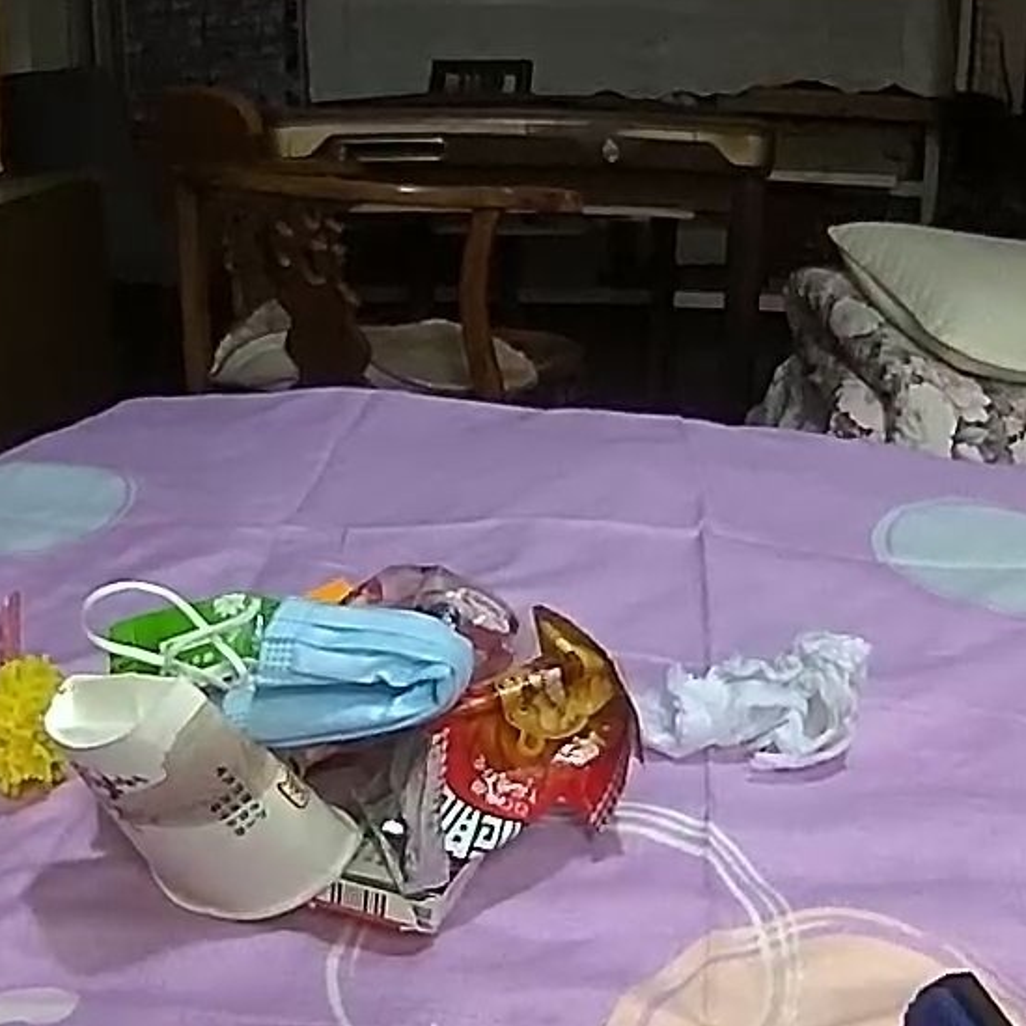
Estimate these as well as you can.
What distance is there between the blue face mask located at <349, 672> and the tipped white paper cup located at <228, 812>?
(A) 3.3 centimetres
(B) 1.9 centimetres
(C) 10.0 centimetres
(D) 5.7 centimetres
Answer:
(D) 5.7 centimetres
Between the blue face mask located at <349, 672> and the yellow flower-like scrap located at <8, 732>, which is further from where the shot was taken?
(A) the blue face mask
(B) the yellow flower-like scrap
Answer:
(B) the yellow flower-like scrap
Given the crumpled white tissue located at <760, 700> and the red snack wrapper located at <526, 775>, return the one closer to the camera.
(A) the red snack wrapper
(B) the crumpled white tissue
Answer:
(A) the red snack wrapper
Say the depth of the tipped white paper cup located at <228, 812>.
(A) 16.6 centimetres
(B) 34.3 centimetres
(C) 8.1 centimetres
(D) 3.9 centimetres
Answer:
(B) 34.3 centimetres
